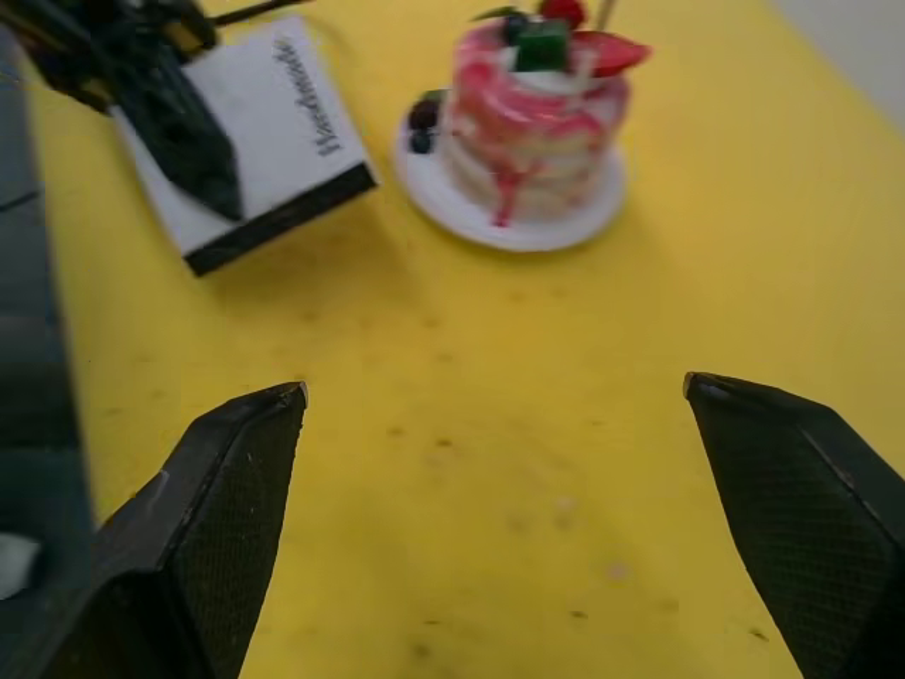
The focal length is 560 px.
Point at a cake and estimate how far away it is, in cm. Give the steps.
Position in the image: (526, 120)
Edges: (471, 200), (586, 32)
Span in pixels = √((586 − 471)² + (200 − 32)²) = 204 px
Real span ≈ 8.5 cm
Depth = focal length × real span ÷ span in pixels = 560 × 8.5 ÷ 204 = 23.3 cm
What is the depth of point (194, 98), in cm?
20.3
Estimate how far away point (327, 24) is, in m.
0.34
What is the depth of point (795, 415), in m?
0.07
